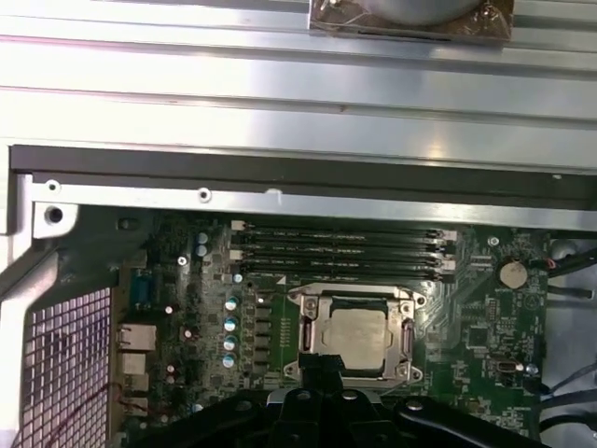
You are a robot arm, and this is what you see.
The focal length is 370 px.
How far is the small capacitors at pixel <230, 327> from where the picture was taken (centimeters)?
Answer:
26.6 centimeters
Quick one: the cpu at pixel <359, 339> nearer the lens than point <340, 189>? Answer yes or no.
Answer:
No
What's the spatial distance between point <162, 118> and the cpu at pixel <359, 339> (centimeters)?
Answer:
22.9 centimeters
Checking: how far is point <454, 251> from my camera right now (centimeters)?
Answer:
25.8 centimeters
